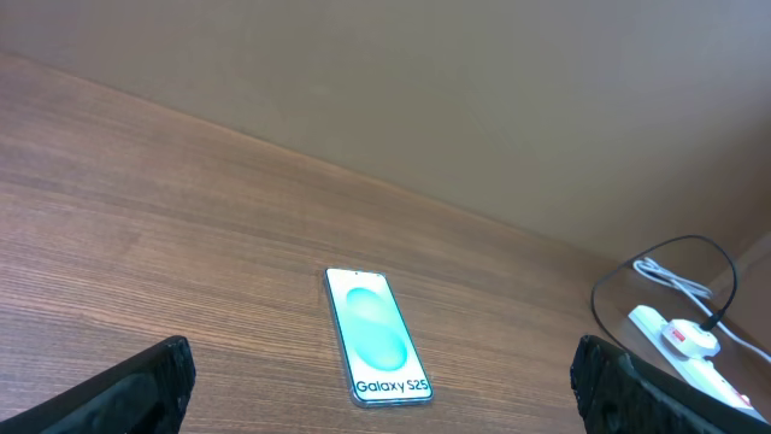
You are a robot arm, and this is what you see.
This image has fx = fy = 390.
To point the jaws dead-on at the phone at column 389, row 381, how much should they move horizontally and vertically in the tool frame? right: 0.1 inches, down: 7.1 inches
How far ahead along the tool axis is the phone from the TCP? 5.9 inches
